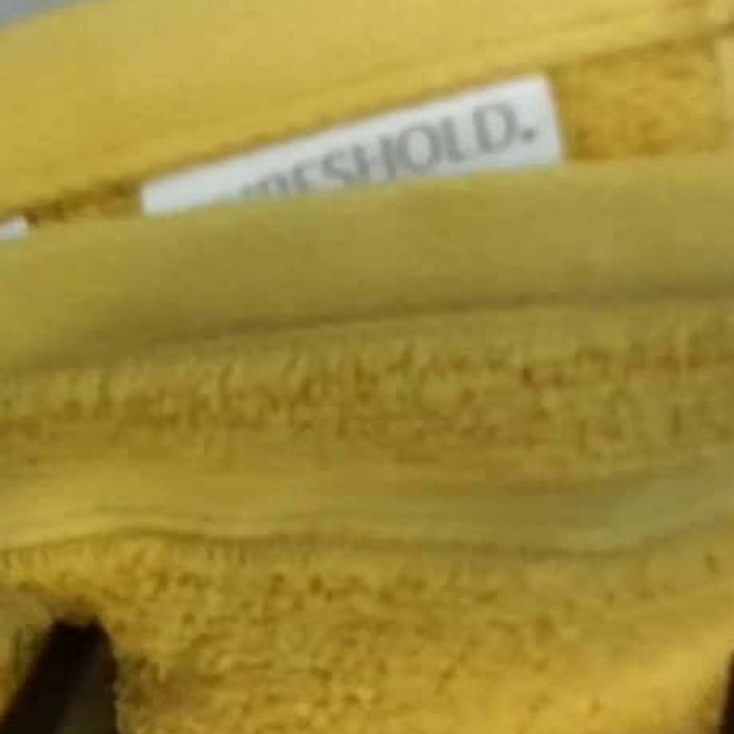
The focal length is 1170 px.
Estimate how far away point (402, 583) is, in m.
0.143
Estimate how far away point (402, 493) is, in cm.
14.2
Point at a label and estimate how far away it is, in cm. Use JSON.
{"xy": [476, 131], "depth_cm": 13.2}
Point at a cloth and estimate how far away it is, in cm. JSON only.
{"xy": [447, 447], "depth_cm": 13.9}
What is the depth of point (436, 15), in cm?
12.8
